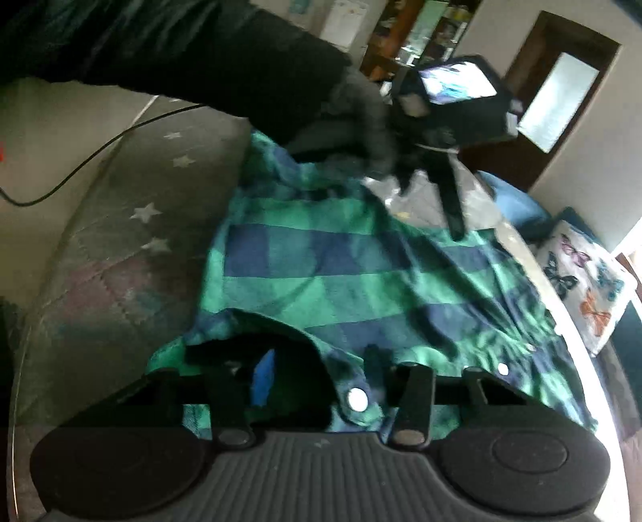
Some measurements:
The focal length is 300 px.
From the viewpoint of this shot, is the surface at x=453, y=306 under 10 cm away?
No.
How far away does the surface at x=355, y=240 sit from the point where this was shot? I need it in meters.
I'd estimate 0.258 m.
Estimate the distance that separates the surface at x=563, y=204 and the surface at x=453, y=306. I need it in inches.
Straight line: 76.7 in.
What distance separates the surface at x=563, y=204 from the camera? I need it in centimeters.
It's roughly 143.1 cm from the lens.
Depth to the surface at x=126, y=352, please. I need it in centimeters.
The surface at x=126, y=352 sits about 14.0 cm away.
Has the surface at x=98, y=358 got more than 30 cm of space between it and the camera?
No.
